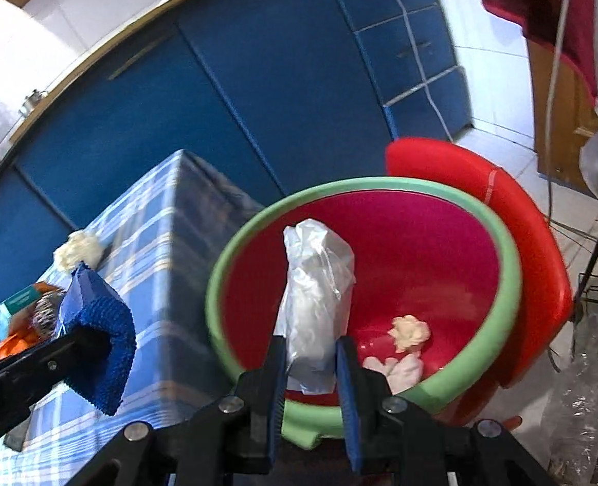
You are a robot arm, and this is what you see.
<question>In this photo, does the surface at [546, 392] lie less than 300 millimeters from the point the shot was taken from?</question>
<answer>No</answer>
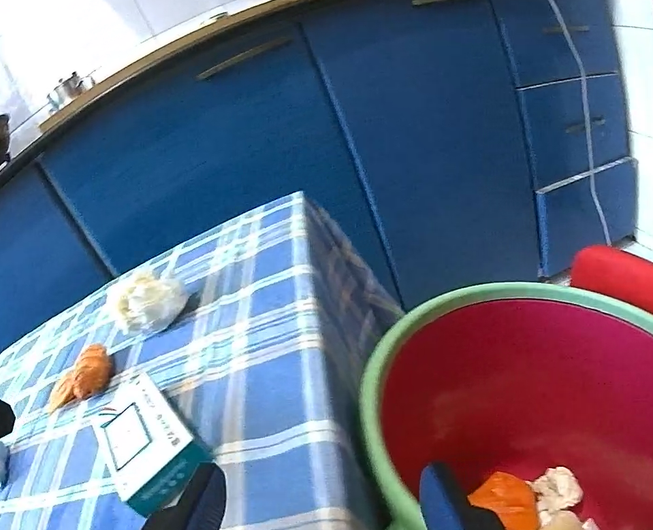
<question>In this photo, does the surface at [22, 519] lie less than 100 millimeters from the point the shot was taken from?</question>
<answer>No</answer>
